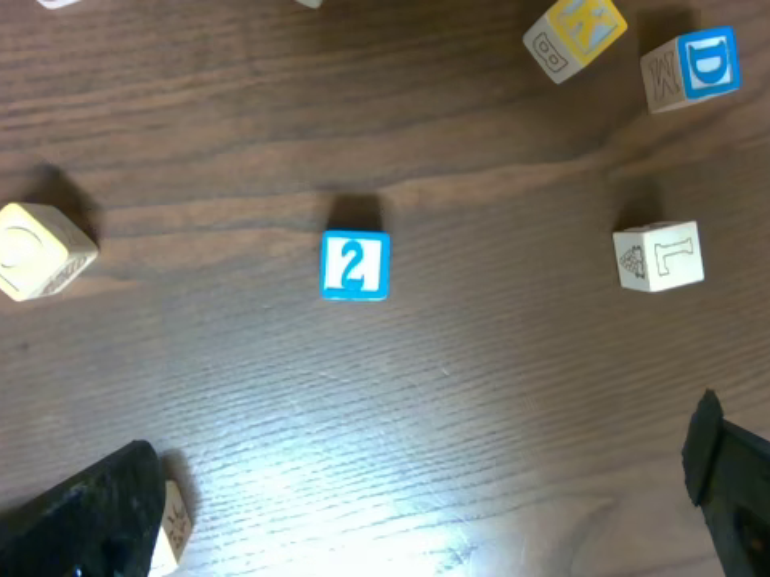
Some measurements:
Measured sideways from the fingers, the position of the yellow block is 15.6 centimeters left.
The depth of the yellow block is 20.9 centimeters.
